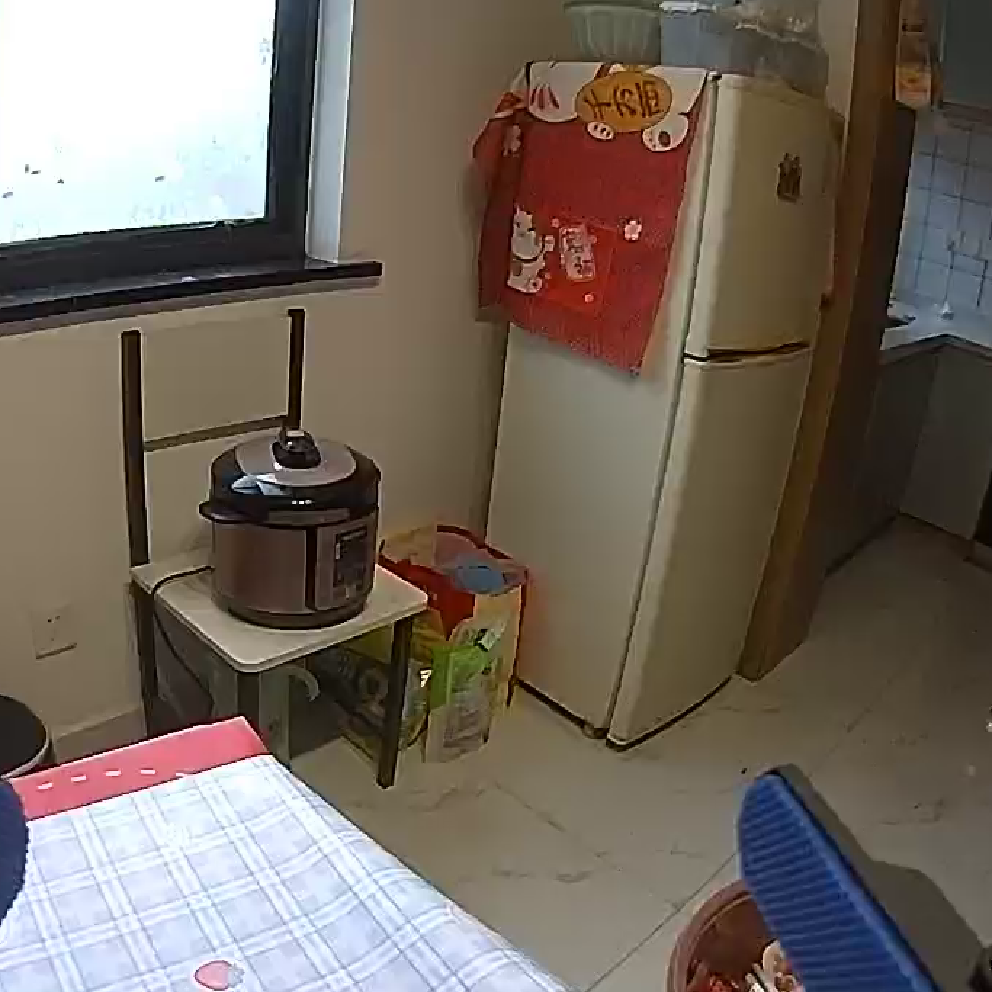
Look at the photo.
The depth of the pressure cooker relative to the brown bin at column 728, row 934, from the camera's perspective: farther.
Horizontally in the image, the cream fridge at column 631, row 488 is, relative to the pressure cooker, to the right.
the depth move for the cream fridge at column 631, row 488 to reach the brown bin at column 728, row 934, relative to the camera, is closer
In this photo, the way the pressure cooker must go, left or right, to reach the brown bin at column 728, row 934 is right.
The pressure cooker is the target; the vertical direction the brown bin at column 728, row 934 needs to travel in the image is up.
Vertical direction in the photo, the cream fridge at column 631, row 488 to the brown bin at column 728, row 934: down.
